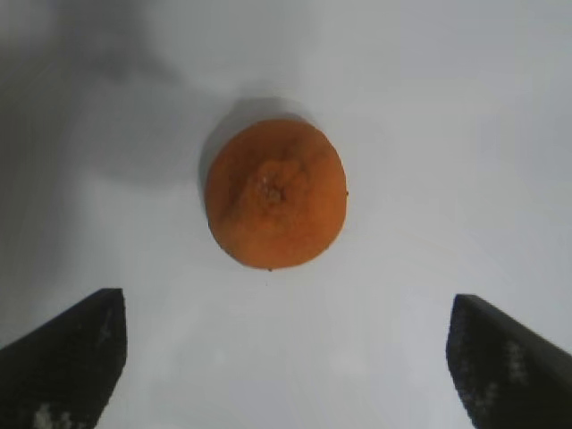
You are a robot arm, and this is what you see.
Estimate the distance from the camera to pixel x=107, y=314. (Unit: cm)
10.8
From where the camera sits, does pixel x=203, y=195 lie nearer than pixel x=120, y=349?
no
If you measured straight from pixel x=107, y=314 to pixel x=435, y=326 with a ruler, what would you get in cm?
17.1
